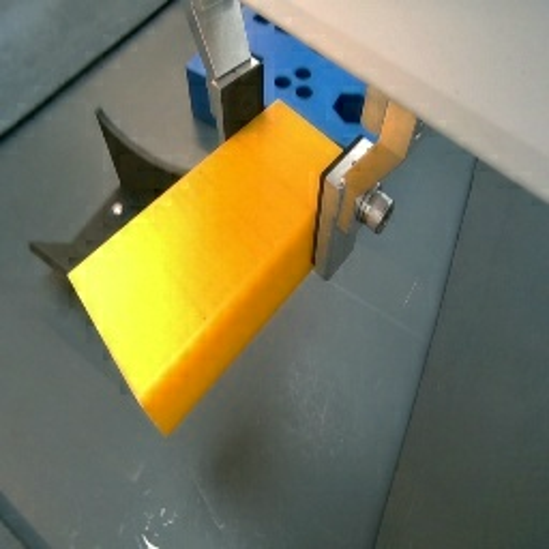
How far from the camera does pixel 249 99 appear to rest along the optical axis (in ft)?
0.482

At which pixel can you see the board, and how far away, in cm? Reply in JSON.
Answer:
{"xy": [312, 86], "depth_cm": 36.1}

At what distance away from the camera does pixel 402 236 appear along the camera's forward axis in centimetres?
33.9

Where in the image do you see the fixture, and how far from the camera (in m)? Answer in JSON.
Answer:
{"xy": [136, 174], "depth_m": 0.326}

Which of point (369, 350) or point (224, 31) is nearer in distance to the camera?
point (224, 31)

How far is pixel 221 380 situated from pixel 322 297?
107mm

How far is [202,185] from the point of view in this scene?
13.2 centimetres

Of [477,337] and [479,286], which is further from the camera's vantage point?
[479,286]

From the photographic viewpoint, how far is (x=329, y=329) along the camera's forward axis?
0.965 feet

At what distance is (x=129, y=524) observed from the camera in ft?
0.752

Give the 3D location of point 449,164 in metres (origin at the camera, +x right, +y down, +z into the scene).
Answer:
(0.210, -0.096, 0.385)

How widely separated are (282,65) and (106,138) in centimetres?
19.8

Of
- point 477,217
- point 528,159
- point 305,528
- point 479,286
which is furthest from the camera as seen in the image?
point 477,217

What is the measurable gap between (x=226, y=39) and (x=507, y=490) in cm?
22.7

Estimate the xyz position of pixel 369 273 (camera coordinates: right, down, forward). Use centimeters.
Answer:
(9.7, -0.1, 31.9)

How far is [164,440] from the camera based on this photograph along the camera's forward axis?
0.252 m

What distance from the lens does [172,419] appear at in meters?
0.117

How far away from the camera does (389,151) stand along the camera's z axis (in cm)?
10.3

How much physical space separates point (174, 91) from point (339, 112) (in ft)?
0.720
